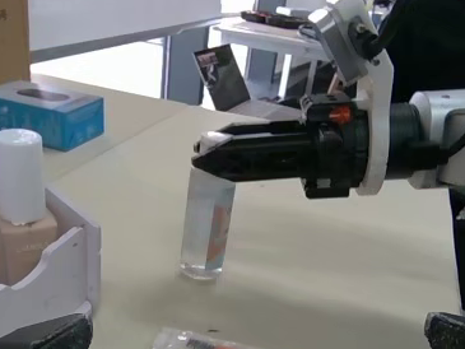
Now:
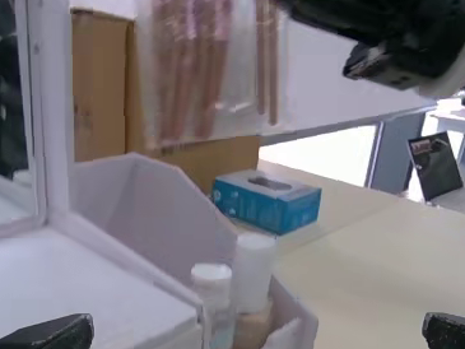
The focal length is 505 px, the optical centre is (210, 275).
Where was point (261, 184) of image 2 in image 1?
[33, 95]
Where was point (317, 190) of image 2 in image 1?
[99, 99]
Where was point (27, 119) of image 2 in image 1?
out of view
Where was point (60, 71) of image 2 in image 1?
out of view
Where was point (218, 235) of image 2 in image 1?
out of view
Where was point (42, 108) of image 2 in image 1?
out of view
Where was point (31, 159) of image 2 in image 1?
out of view
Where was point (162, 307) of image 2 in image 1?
out of view
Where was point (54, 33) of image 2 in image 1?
out of view
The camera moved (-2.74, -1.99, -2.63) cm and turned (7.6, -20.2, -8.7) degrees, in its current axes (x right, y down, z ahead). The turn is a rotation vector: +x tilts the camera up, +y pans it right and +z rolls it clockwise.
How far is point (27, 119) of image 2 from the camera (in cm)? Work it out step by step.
In image 1: out of view, so can't triangulate
Estimated depth ≈ 26.7 cm
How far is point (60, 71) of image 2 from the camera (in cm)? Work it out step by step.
In image 1: out of view, so can't triangulate
Estimated depth ≈ 25.1 cm
